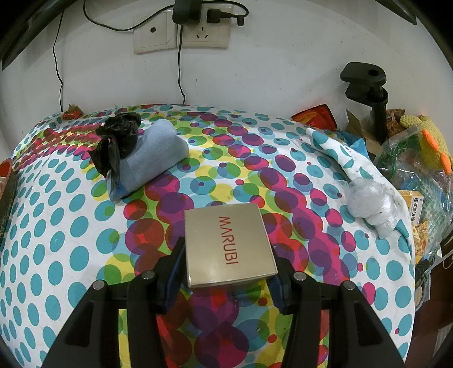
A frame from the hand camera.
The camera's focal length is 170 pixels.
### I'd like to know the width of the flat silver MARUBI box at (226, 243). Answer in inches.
1.7 inches

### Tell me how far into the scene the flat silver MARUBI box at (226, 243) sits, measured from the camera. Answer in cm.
8.5 centimetres

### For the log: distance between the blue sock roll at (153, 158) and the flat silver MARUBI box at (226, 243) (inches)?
4.3 inches

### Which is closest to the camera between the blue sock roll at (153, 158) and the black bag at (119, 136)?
the black bag

